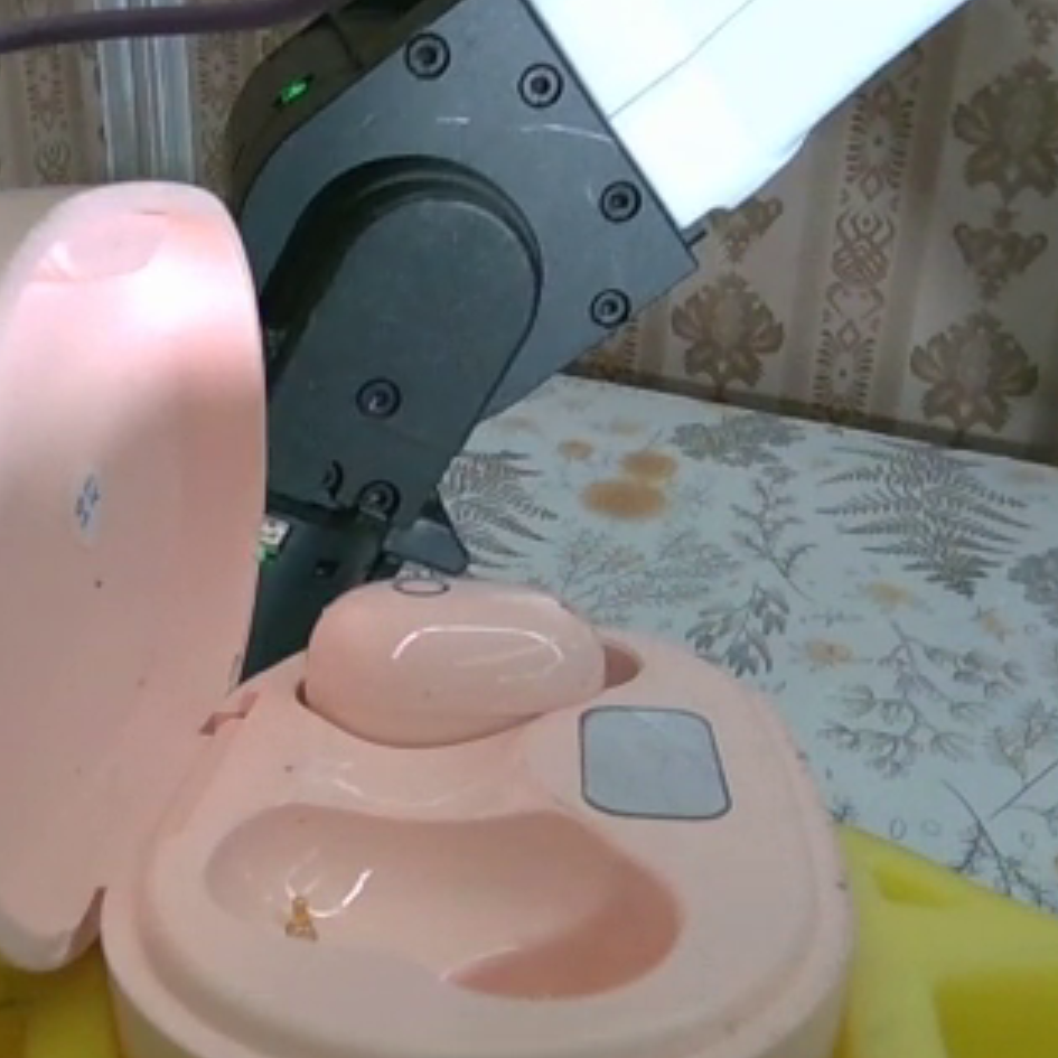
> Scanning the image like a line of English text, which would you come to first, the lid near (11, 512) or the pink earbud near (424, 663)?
the lid
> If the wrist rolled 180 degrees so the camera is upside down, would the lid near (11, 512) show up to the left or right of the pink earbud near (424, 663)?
right
